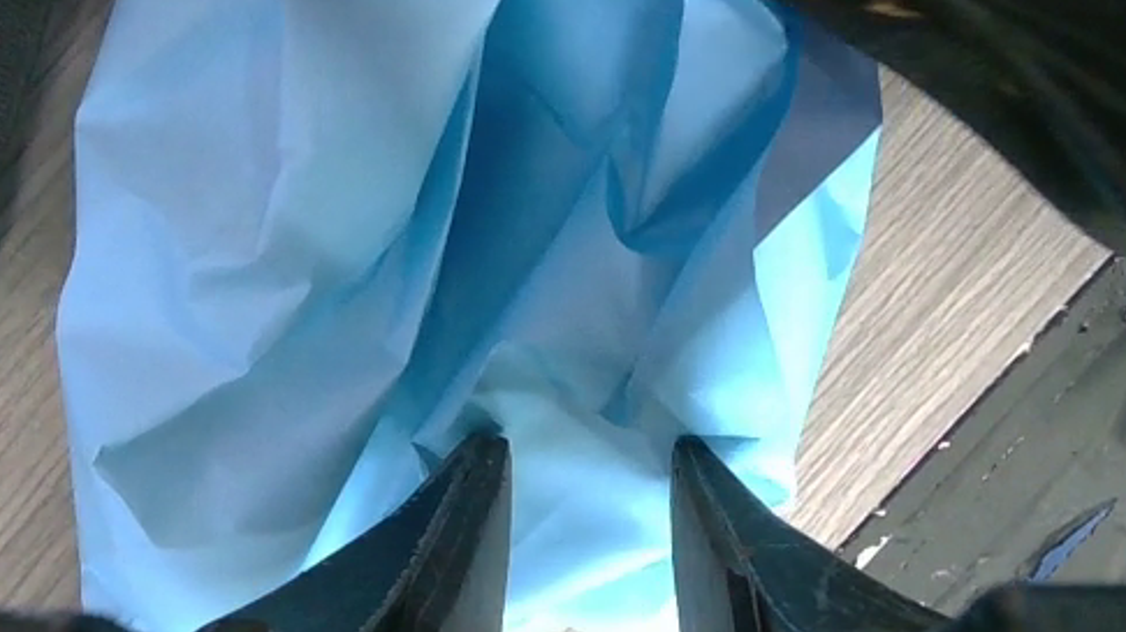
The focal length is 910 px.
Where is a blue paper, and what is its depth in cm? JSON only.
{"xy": [422, 276], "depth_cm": 10.6}
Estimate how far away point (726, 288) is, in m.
0.119
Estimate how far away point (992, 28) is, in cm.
6.8
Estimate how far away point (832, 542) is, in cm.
21.8
